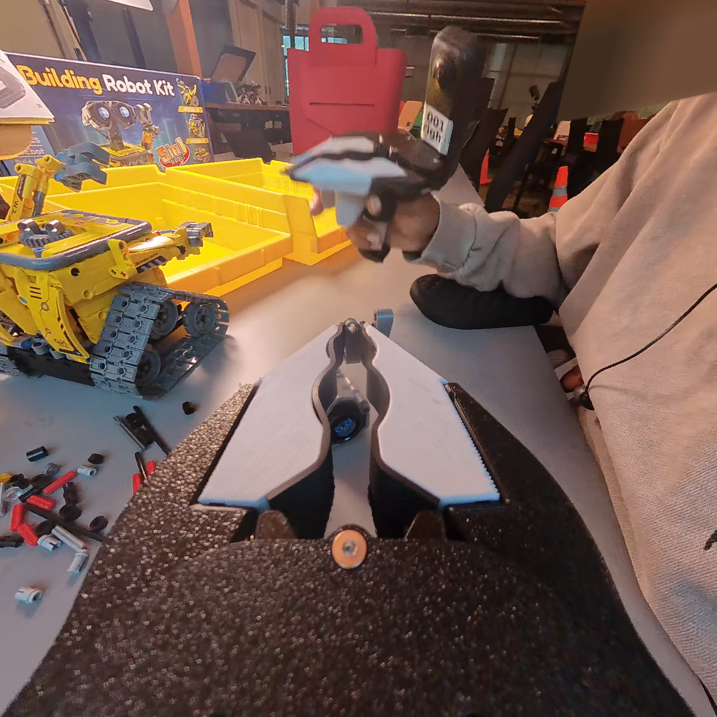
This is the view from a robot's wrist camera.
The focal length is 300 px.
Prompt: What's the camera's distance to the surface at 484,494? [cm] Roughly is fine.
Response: 6 cm.

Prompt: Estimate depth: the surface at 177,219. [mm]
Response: 531 mm.

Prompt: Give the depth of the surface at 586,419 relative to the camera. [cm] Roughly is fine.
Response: 26 cm.

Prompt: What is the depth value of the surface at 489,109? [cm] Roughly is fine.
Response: 277 cm.

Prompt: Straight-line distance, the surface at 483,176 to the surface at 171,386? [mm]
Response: 4234 mm.

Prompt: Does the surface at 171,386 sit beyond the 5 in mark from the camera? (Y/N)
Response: Y.

